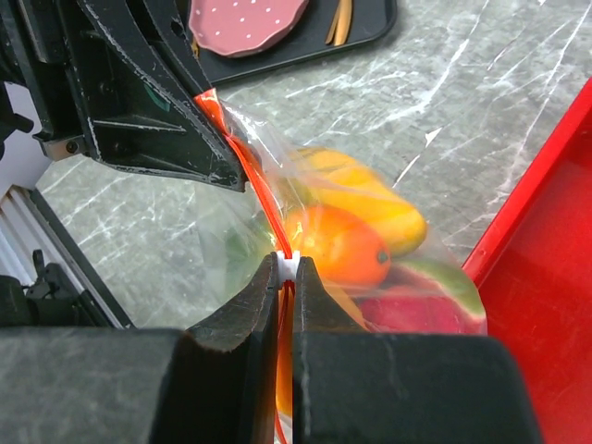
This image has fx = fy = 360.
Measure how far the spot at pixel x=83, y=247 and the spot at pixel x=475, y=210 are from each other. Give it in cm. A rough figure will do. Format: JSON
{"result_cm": 54}

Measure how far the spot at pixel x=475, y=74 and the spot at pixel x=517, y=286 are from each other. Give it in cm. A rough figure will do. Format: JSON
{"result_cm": 24}

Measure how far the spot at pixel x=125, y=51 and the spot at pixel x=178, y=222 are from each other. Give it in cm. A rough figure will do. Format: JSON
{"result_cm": 37}

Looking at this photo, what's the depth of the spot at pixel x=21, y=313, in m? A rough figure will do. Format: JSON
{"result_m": 0.42}

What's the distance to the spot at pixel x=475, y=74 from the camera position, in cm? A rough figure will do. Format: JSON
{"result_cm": 40}

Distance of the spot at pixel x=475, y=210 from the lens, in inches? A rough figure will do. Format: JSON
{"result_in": 15}

